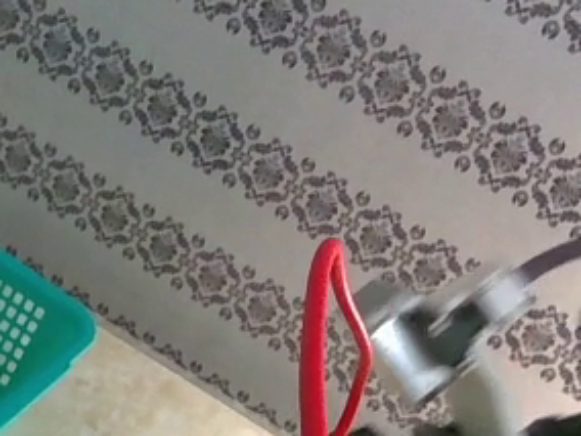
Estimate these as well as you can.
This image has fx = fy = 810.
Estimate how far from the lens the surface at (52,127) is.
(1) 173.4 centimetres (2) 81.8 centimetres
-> (2)
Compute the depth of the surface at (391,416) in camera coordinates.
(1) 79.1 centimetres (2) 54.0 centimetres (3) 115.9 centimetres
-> (1)
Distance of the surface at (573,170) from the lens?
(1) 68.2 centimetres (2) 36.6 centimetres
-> (1)
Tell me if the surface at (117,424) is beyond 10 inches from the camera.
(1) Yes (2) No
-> (1)
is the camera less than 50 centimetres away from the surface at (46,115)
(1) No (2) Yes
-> (1)
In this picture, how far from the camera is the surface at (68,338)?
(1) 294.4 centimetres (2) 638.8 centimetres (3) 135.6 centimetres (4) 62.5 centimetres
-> (4)
